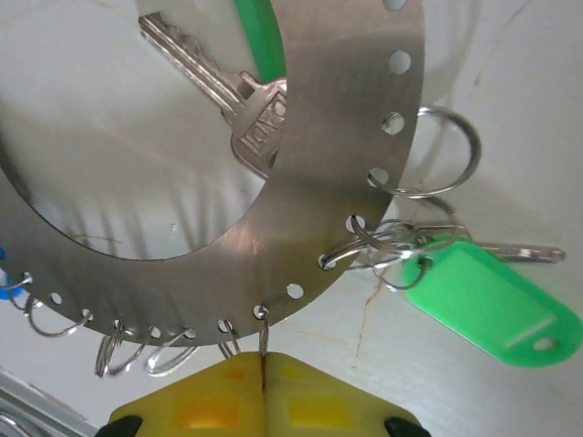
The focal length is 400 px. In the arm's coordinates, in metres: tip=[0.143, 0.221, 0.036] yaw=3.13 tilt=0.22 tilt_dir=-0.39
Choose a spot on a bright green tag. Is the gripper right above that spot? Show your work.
Bright green tag: pixel (469, 291)
Where the gripper would land: (276, 330)
Gap right in the image ≈ 0.047 m
Gap up in the image ≈ 0.018 m
Image right, in the arm's axes = (cos(yaw), sin(yaw)) = (cos(3.13), sin(3.13)) = (-1.000, 0.012)
Image up, in the arm's axes = (-sin(yaw), cos(yaw)) = (-0.012, -1.000)
Move = gap right × image right + gap up × image up = 0.047 × (-1.000, 0.012) + 0.018 × (-0.012, -1.000) = (-0.047, -0.017) m
Goal = tip + move = (0.143, 0.221) + (-0.047, -0.017) = (0.096, 0.204) m
Distance to move = √((-0.047)² + (-0.017)²) = 0.050 m
Lined up (within 0.02 m)? 0.050 ≥ 0.02, so no
